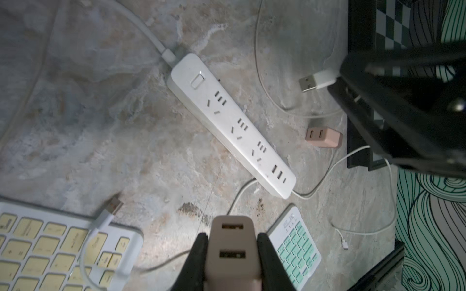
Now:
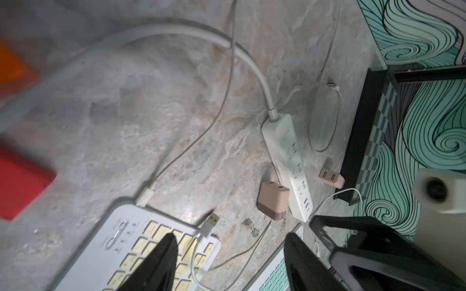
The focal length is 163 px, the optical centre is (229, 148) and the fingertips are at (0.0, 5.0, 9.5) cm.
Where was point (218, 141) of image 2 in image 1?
[94, 107]
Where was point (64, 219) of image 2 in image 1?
out of view
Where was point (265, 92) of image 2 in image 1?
[145, 33]
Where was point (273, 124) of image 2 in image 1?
[170, 72]
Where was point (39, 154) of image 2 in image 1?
out of view
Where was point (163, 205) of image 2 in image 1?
[25, 193]
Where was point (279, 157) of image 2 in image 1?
[200, 113]
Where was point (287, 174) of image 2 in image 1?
[221, 134]
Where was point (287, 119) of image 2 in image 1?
[190, 60]
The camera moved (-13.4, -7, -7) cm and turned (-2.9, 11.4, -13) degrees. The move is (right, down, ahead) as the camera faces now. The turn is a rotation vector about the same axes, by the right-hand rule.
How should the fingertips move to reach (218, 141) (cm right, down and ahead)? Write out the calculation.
Same point in image 1: (94, 107)
Lens distortion: small
Without the rotation = (94, 107) rotated by (2.9, -11.4, 13) degrees = (42, 47)
Disparity in x = 42 - 218 = -176 px
Pixels from centre = 42 - 229 = -187 px
Depth = (focal length * move right - pixels from centre * move ahead) / disparity = (163 * (-13.4) - (-187) * (-7)) / (-176) = (-2184.2 - 1309) / (-176) = -3493.2 / (-176) = 19.8 cm
Right of the camera: about -1.4 cm
Down from the camera: about -0.7 cm
Offset = (right, down, depth) - fingertips = (-1.4, -0.7, 19.8) - (0.0, 5.0, 9.5) = (-1.4, -5.7, 10.3) cm
If I closed now, would that point be between the fingertips? no
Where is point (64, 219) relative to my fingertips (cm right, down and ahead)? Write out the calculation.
Same point in image 1: out of view, so can't triangulate
Depth: about 12.9 cm
Right of the camera: about -13.1 cm
Down from the camera: about 5.3 cm
Offset = (right, down, depth) - fingertips = (-13.1, 5.3, 12.9) - (0.0, 5.0, 9.5) = (-13.1, 0.3, 3.4) cm
If I closed now, would that point be between the fingertips? no
